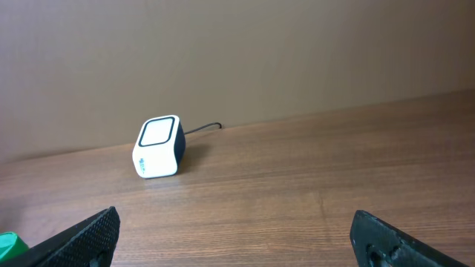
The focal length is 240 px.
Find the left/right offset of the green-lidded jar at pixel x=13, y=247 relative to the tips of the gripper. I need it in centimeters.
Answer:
Left by 25.2 cm
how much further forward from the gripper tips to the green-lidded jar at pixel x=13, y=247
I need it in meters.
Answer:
0.119 m
